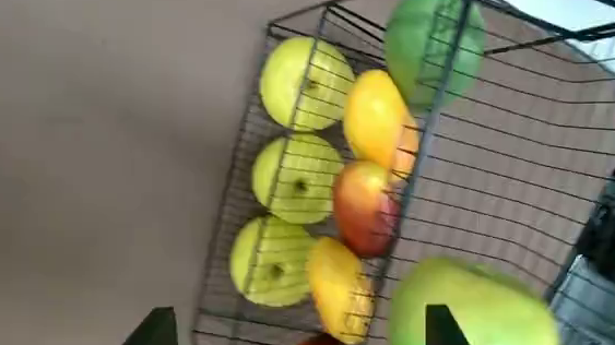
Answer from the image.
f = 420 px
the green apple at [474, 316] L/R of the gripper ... right
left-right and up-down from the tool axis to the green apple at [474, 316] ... right by 0.080 m, down by 0.027 m
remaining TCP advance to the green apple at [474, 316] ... 0.047 m
